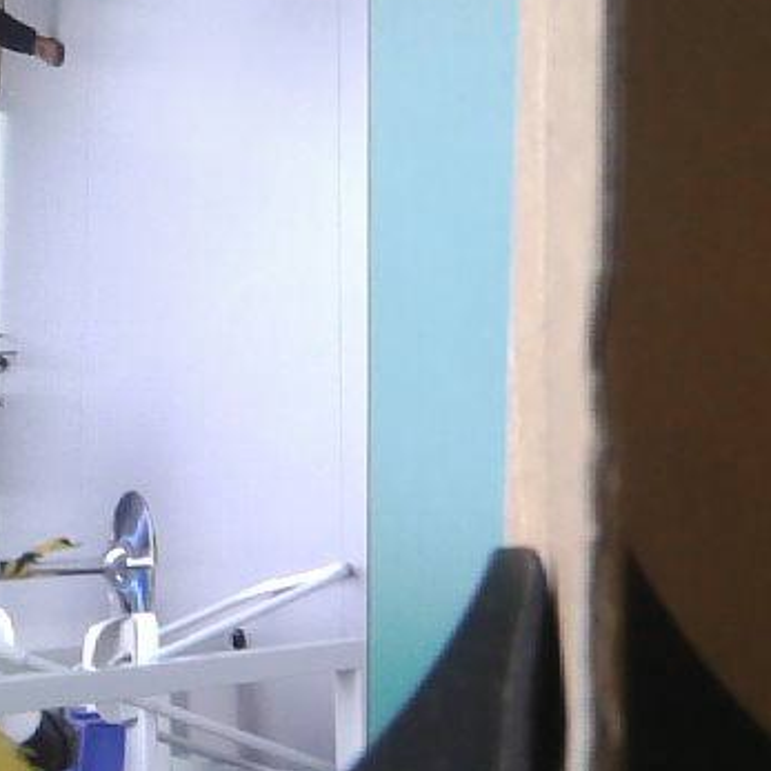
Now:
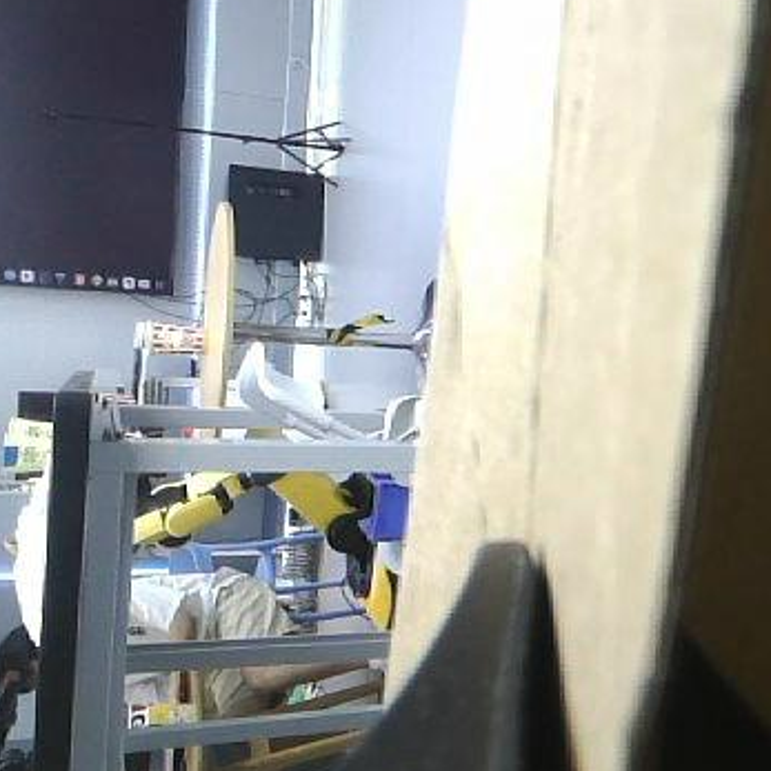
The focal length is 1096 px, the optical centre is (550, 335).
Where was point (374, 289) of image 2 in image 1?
[49, 516]
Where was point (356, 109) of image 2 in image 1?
[22, 322]
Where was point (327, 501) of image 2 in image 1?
[8, 763]
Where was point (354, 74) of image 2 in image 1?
[18, 285]
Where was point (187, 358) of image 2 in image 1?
out of view
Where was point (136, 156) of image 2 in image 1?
out of view
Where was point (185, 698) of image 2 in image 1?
out of view
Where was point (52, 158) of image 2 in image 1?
out of view
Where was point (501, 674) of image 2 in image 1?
on the gripper
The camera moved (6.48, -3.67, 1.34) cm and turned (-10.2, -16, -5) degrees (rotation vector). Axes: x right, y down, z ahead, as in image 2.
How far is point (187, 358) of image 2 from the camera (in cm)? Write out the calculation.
Same point in image 1: out of view, so can't triangulate
Estimated depth ≈ 508.8 cm
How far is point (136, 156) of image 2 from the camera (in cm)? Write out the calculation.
Same point in image 1: out of view, so can't triangulate
Estimated depth ≈ 524.3 cm
